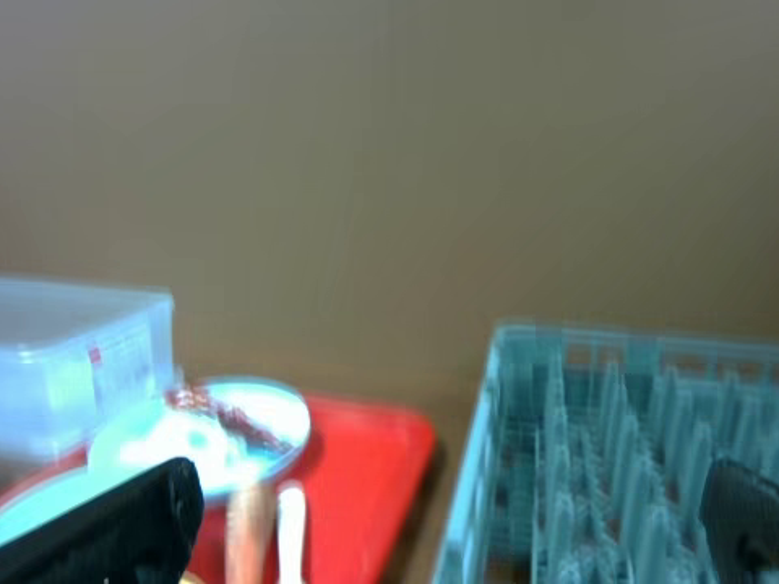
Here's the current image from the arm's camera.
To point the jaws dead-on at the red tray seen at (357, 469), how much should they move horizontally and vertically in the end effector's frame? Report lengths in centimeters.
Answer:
left by 8.6 cm / down by 26.8 cm
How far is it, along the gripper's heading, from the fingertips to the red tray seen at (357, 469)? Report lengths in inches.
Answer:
11.3 in
